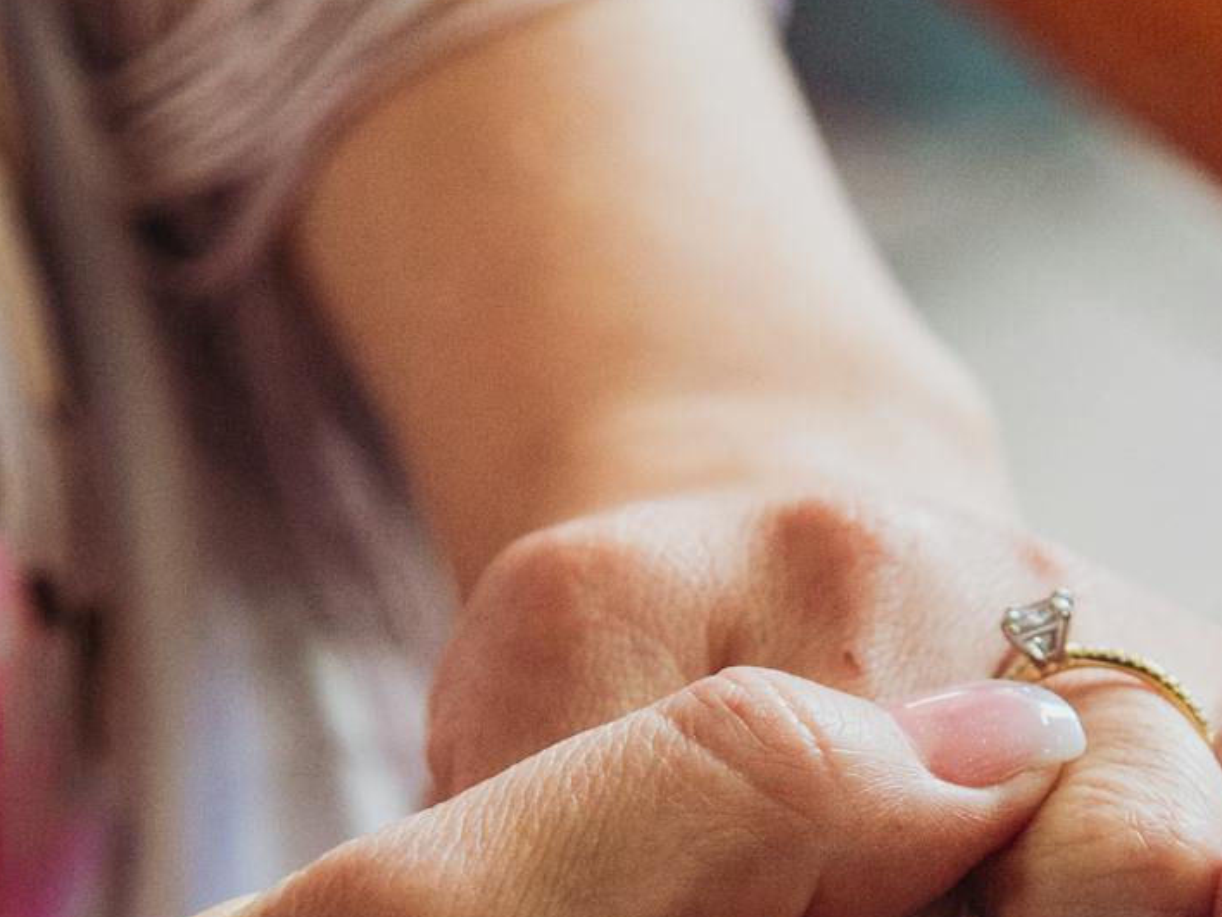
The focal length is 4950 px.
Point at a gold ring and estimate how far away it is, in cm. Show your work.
Position in the image: (1064, 655)
Edge pixels: (1003, 622), (1209, 726)
Span in the image = √((1209 - 1003)² + (726 - 622)²) = 231 px
Real span ≈ 1.8 cm
Depth = focal length × real span / span in the image = 4950 × 1.8 / 231 = 38.6 cm
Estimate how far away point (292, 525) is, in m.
0.493
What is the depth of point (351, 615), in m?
0.490
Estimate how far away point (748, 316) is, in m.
0.437
